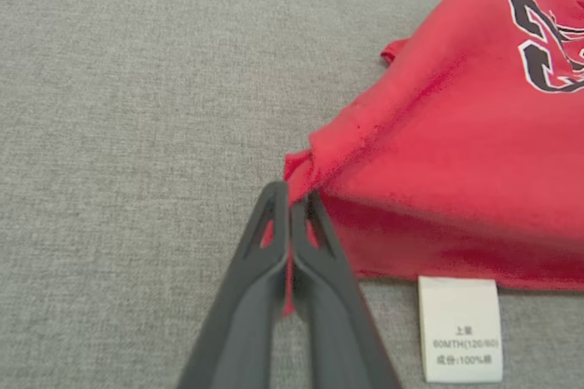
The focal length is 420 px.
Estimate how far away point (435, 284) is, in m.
0.14
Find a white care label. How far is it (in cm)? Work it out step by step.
Position in the image: (460, 305)
Edge pixels: (458, 278), (463, 382)
Size in pixels = √((463 - 458)² + (382 - 278)²) = 104 px
Real size ≈ 3.3 cm
Distance from the camera = focal length · real size / size in pixels = 420 · 3.3 / 104 = 13.3 cm
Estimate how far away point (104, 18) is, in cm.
22.0
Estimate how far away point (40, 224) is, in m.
0.14
